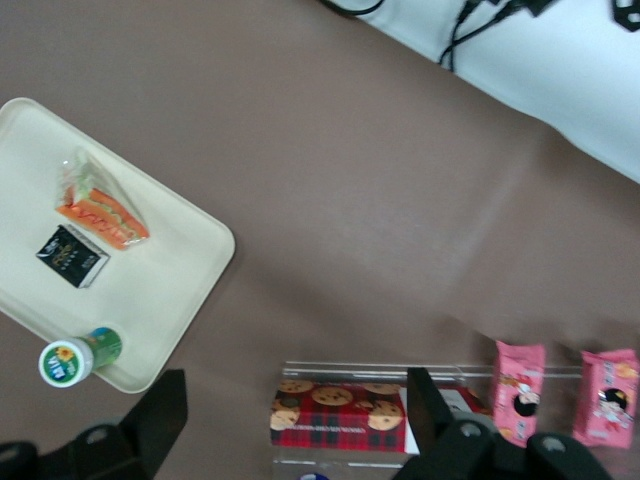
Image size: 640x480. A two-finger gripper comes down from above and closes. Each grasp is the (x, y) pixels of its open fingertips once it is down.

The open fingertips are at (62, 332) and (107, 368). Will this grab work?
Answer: Yes

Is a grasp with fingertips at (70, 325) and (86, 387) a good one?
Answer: Yes

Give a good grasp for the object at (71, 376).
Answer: [[66, 329], [90, 384]]

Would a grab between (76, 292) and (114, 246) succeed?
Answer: Yes

